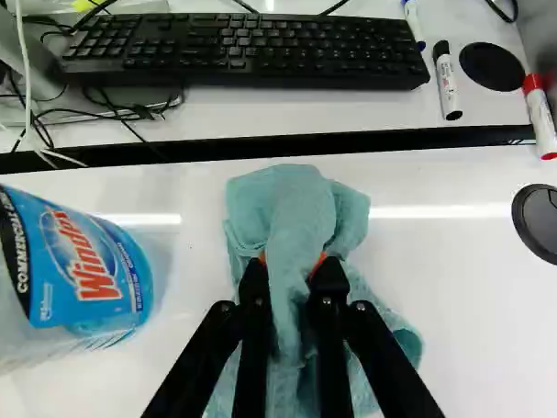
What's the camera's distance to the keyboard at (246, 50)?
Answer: approximately 257 millimeters
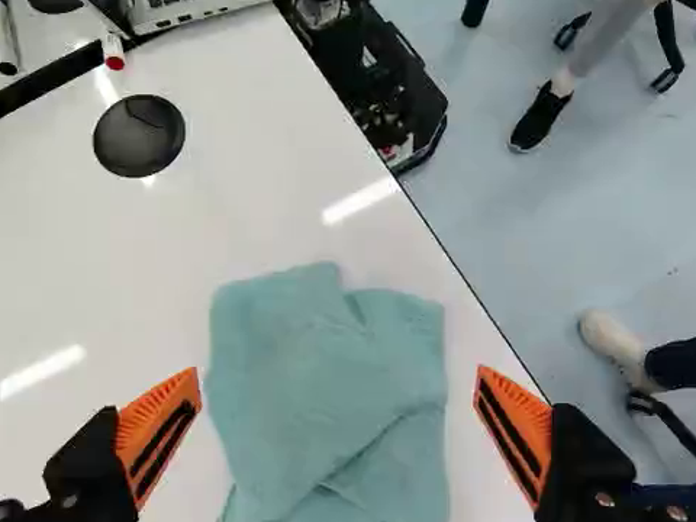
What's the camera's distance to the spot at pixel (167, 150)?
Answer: approximately 337 millimeters
